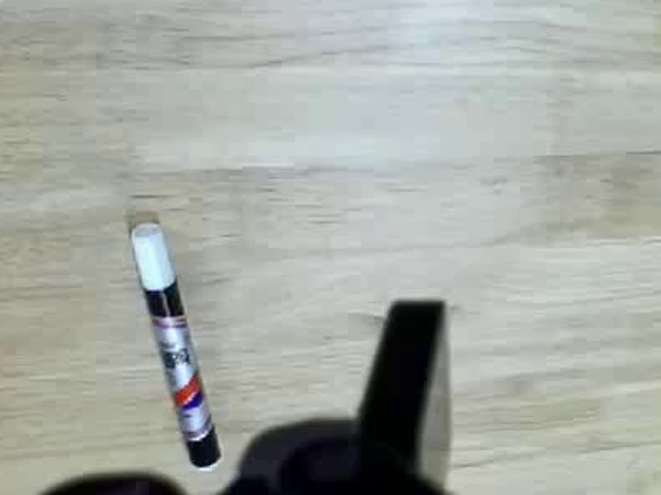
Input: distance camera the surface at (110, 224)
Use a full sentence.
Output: The range from the camera to the surface at (110, 224) is 57.5 centimetres.
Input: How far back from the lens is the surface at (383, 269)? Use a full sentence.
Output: The z-distance from the camera to the surface at (383, 269) is 61.1 centimetres.
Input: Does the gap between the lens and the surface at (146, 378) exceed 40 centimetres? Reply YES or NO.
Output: YES
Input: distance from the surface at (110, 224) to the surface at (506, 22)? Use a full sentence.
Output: The distance separating the surface at (110, 224) and the surface at (506, 22) is roughly 20.0 centimetres.
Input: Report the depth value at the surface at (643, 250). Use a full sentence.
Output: The distance from the camera to the surface at (643, 250) is 62.7 centimetres.
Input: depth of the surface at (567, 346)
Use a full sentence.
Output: The distance from the camera to the surface at (567, 346) is 65.8 centimetres.
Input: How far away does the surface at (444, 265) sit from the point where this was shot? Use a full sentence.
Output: Looking through the camera, the surface at (444, 265) is about 61.5 centimetres away.
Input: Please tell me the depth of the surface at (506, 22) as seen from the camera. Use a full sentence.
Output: The surface at (506, 22) lies at roughly 54.2 centimetres from the camera.
